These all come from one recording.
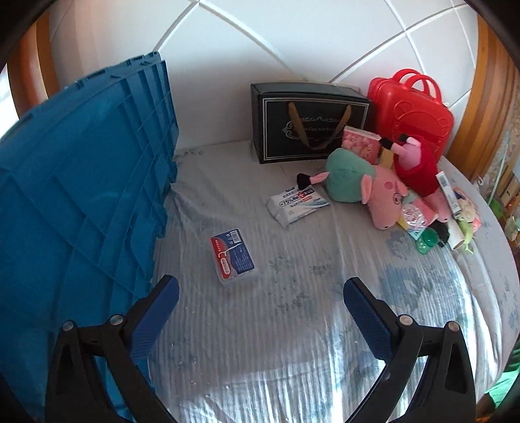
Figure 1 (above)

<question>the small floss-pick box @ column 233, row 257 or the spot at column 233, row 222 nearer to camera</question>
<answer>The small floss-pick box @ column 233, row 257</answer>
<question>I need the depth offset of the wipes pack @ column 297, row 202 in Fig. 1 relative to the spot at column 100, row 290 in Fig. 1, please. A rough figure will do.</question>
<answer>0.26 m</answer>
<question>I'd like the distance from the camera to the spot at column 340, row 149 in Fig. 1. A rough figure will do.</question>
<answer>0.37 m</answer>
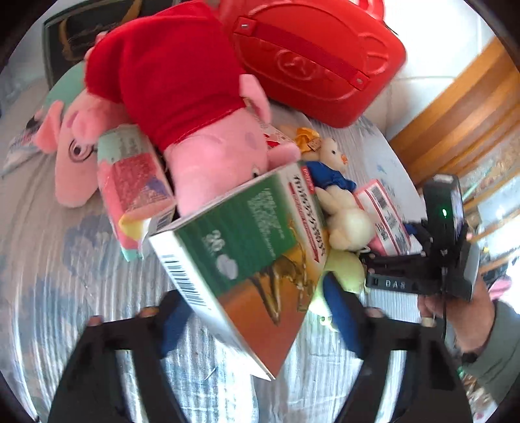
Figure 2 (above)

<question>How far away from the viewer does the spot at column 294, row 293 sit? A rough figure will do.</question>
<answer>0.11 m</answer>
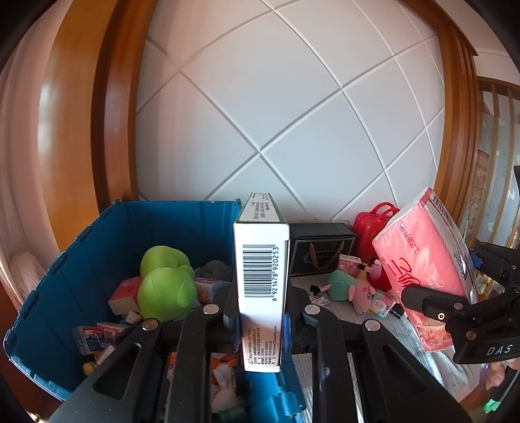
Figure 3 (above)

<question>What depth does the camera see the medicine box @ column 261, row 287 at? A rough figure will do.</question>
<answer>0.07 m</answer>
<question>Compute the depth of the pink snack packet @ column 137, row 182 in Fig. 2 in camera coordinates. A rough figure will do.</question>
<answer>0.10 m</answer>
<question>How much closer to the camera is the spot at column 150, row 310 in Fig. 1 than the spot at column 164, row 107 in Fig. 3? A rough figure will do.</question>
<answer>0.46 m</answer>
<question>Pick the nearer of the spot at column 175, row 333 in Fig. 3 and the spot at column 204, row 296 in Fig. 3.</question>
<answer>The spot at column 175, row 333 in Fig. 3</answer>
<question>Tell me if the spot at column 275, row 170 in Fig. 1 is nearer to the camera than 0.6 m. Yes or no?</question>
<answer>Yes</answer>
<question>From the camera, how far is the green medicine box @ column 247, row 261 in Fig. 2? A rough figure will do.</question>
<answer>0.08 m</answer>
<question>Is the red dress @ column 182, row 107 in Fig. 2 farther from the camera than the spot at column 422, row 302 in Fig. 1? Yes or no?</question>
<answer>No</answer>
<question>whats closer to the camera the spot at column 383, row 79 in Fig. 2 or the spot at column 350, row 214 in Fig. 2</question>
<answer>The spot at column 350, row 214 in Fig. 2</answer>
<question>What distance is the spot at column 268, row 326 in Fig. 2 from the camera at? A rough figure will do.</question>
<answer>0.09 m</answer>
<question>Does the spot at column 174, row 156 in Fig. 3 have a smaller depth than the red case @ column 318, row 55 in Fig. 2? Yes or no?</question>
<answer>No</answer>
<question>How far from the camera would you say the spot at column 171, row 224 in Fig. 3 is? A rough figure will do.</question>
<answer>0.58 m</answer>
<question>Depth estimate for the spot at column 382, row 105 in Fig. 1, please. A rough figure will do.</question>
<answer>0.38 m</answer>
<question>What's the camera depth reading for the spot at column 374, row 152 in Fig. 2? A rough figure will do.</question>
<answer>0.38 m</answer>
